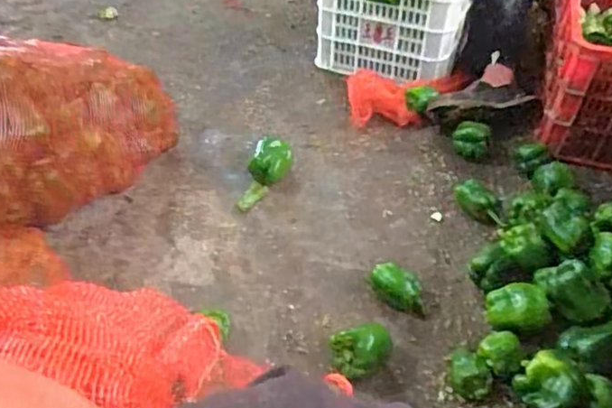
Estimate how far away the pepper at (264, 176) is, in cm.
114.4
